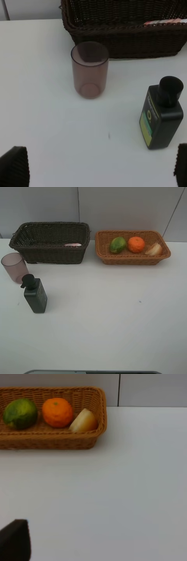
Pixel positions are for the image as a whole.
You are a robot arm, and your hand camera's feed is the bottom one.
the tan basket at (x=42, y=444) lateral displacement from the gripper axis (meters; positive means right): -0.146
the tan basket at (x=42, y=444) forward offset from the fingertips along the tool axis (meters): 0.400
